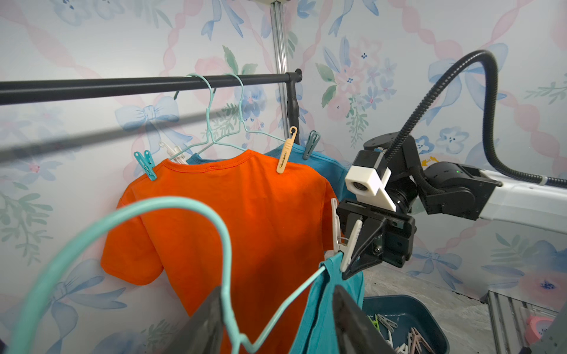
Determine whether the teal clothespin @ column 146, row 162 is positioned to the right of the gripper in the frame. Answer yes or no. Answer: no
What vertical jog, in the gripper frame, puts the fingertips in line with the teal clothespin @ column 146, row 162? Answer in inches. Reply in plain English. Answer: The gripper's vertical error to the teal clothespin @ column 146, row 162, expressed in its own frame, is 2.0 inches down.
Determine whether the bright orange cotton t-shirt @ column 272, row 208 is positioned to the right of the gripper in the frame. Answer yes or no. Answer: no
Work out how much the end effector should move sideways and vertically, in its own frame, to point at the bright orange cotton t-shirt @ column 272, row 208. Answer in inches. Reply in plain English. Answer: In the gripper's own frame, pointing the fingers straight at the bright orange cotton t-shirt @ column 272, row 208 calls for a shift of 0.5 inches to the left and 5.1 inches down.
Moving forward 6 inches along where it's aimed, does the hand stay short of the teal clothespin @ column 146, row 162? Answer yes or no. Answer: yes
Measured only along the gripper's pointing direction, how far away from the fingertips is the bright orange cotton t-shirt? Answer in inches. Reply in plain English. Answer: Only counting the approach direction, the bright orange cotton t-shirt is forward of the fingertip plane by 10.0 inches.
